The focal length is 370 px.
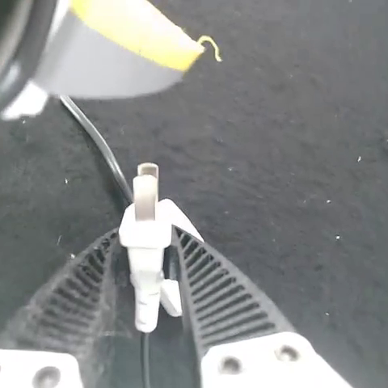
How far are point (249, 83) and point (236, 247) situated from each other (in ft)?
0.366

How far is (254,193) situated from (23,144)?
0.128 metres

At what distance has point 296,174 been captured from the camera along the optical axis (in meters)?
0.230

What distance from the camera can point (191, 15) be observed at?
24.8 cm

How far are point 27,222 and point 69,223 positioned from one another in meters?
0.019

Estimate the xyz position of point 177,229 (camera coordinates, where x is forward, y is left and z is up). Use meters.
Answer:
(0.128, 0.006, -0.012)

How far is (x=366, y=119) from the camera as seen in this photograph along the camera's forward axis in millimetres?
267

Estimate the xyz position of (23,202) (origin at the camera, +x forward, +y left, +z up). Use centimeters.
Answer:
(17.3, 8.2, -0.4)

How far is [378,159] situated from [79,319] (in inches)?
9.23

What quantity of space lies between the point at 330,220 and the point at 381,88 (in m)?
0.127

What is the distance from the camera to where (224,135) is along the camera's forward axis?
223 mm

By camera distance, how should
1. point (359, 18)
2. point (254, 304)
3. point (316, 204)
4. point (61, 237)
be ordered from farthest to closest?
point (359, 18) > point (316, 204) > point (61, 237) > point (254, 304)

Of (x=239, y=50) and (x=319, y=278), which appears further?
(x=239, y=50)

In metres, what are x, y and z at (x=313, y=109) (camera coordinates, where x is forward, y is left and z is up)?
(0.254, -0.081, 0.057)

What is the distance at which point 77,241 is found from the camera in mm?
174

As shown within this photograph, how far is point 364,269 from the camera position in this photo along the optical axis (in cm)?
22.1

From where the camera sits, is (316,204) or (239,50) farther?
(239,50)

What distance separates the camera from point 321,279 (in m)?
0.209

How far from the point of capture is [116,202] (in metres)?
0.187

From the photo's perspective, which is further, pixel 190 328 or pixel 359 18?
pixel 359 18

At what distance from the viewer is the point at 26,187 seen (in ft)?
0.576

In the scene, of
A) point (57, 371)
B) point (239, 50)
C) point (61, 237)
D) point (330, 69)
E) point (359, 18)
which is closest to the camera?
point (57, 371)

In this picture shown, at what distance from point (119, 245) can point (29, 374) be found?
51 mm
